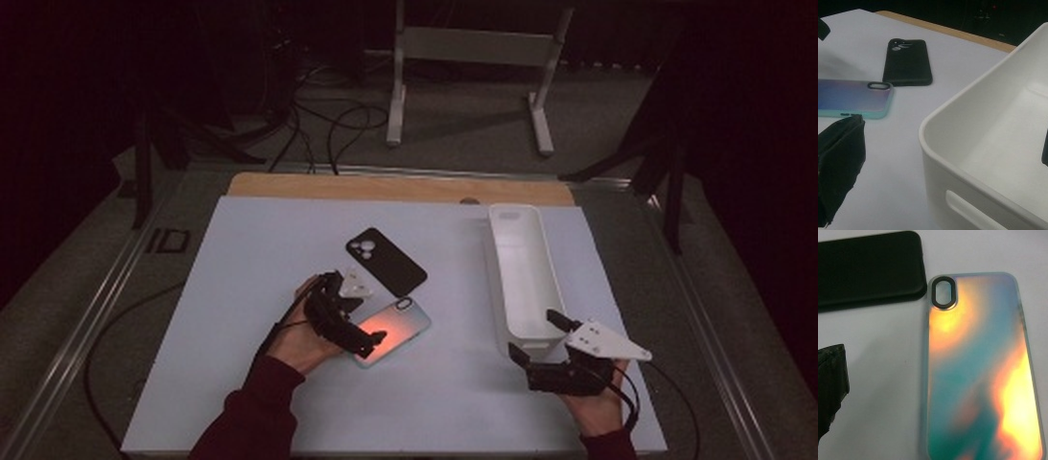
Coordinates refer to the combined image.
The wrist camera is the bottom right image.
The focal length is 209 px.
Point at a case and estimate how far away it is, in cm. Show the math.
Location: (982, 374)
Endpoints: (922, 366), (1032, 366)
Apparent size = 1032 - 922 = 110 px
Real size ≈ 8.0 cm
Depth = focal length · real size / apparent size = 209 · 8.0 / 110 = 15.2 cm
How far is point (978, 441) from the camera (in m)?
0.131
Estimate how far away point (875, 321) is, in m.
0.174
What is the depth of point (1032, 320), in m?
0.168
